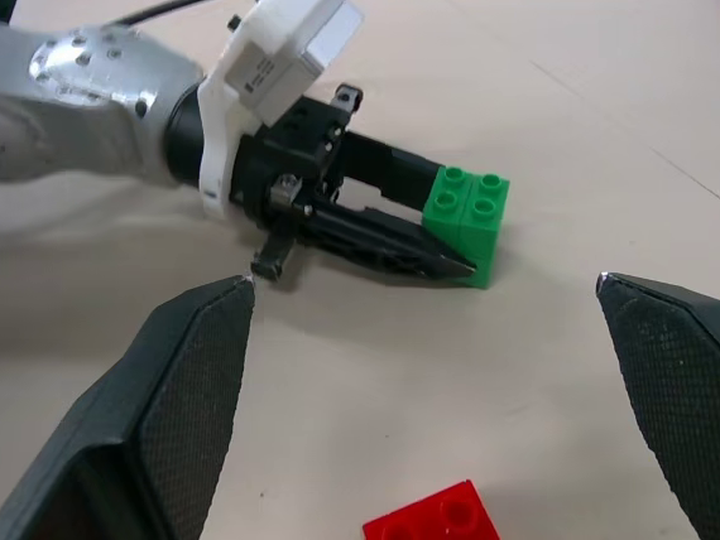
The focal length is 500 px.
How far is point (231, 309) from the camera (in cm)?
8.7
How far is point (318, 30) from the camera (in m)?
0.163
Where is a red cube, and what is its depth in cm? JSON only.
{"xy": [431, 520], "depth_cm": 12.4}
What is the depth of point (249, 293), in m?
0.099
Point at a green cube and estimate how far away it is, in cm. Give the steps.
Position in the image: (468, 221)
Opposite edges: (422, 217), (497, 234)
Size in pixels = sqrt((497 - 422)^2 + (234 - 217)^2) = 77 px
Physical size: about 3.2 cm
Distance = focal length * physical size / size in pixels = 500 * 3.2 / 77 = 20.8 cm
